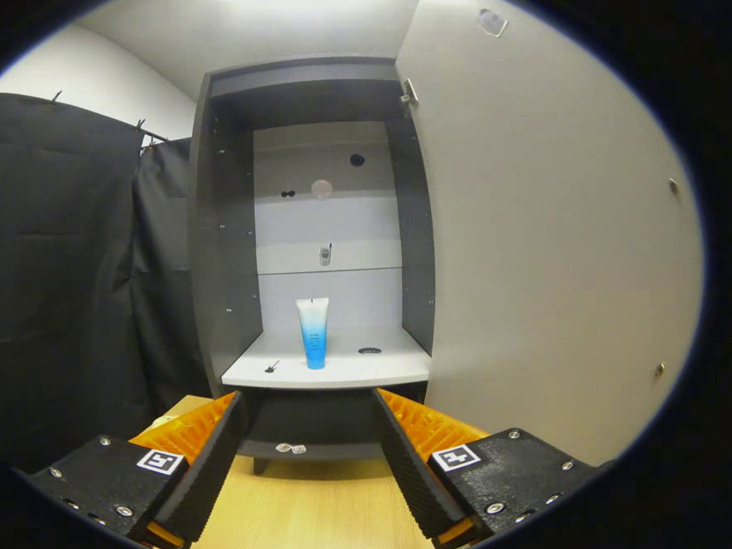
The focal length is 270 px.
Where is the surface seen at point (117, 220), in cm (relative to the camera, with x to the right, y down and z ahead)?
(-93.3, -25.7, 69.2)

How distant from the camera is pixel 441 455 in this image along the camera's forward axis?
73 mm

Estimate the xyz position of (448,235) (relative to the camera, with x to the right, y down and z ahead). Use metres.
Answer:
(0.106, -0.056, 0.331)

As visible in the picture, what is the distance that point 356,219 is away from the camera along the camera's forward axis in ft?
2.10

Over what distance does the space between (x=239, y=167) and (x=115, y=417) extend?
108.7 centimetres

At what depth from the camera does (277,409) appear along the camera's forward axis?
0.54 m

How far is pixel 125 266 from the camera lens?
0.71m

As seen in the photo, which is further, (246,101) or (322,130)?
(322,130)

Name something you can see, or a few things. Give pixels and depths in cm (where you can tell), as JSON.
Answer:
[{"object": "light wood-grain tabletop", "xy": [305, 510]}, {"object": "tube", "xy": [313, 331], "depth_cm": 40.7}, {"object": "cabinet", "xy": [222, 245], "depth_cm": 41.0}]

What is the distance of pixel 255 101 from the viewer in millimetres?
402

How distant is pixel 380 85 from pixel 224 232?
0.44 metres

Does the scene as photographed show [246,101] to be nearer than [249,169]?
Yes

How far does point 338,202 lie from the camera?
24.90 inches

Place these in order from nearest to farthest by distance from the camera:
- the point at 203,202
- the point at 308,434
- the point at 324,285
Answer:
the point at 203,202 → the point at 308,434 → the point at 324,285

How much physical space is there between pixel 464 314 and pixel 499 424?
0.495 ft

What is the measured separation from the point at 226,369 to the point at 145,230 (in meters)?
0.80

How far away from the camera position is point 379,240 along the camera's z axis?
647 millimetres

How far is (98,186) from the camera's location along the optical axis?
0.58m
